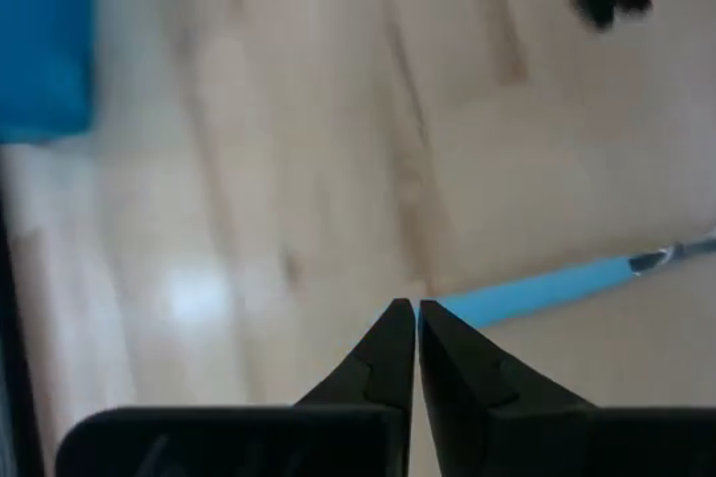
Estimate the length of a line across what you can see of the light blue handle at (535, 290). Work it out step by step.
Physical span ~ 1.1 cm
Edges: (533, 277), (540, 308)
Span in the image = sqrt((540 - 533)**2 + (308 - 277)**2) = 32 px
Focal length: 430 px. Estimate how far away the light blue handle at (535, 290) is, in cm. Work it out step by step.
Distance from the camera = focal length * physical span / span in the image = 430 * 1.1 / 32 = 14.8 cm
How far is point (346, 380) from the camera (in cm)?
6.5
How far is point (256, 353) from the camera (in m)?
0.222
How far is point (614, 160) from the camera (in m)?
0.144
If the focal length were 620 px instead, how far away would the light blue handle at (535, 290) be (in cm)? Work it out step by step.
Distance from the camera = focal length * physical span / span in the image = 620 * 1.1 / 32 = 21.3 cm
